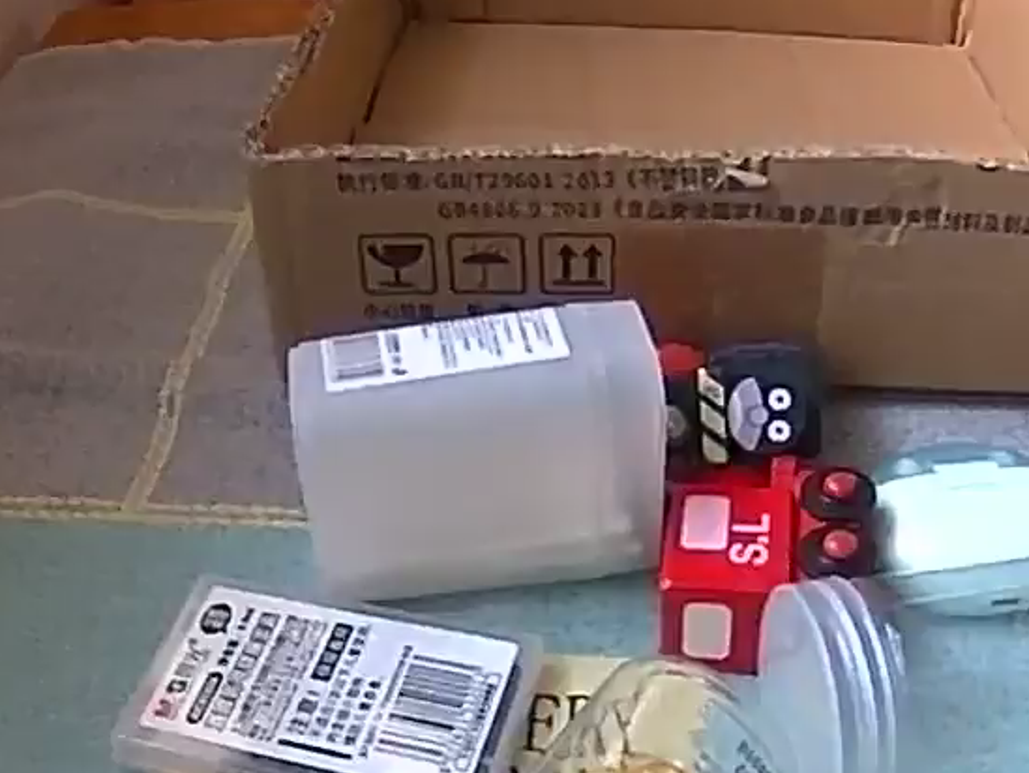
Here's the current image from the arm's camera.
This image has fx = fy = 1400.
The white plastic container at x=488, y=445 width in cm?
8.2 centimeters
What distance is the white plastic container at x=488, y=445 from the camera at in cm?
30.9 centimeters
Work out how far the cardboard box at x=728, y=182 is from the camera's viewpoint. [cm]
34.4 centimeters
